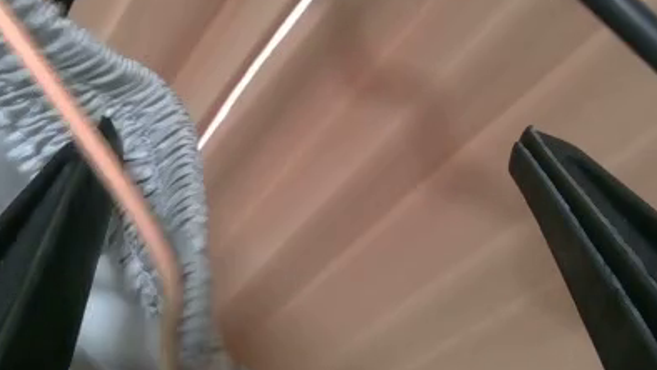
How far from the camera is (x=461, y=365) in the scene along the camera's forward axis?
79.2cm

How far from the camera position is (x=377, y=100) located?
716 millimetres

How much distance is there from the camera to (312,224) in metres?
0.83

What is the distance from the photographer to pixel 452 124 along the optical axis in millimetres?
686

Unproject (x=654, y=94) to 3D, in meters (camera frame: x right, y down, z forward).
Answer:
(0.335, -0.094, 0.585)

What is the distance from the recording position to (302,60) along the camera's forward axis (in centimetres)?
73.3

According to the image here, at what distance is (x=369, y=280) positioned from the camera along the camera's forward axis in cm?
81.9

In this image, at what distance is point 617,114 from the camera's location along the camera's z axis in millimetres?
604

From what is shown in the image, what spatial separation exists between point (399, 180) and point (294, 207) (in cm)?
17.5

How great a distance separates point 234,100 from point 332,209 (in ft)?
0.71

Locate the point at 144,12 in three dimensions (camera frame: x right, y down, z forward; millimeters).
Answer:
(-275, -259, 788)

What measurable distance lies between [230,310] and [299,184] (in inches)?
12.22

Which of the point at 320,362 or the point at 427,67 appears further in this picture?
the point at 320,362

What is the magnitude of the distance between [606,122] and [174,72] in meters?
0.59

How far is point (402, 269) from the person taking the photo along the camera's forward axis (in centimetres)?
78.6

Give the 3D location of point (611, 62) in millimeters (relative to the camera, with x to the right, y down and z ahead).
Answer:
(295, -129, 590)

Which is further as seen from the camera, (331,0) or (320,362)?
(320,362)

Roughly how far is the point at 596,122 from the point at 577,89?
42mm

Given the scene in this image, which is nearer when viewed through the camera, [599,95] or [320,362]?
[599,95]

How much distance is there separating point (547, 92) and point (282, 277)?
487 mm

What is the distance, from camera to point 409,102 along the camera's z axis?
699mm
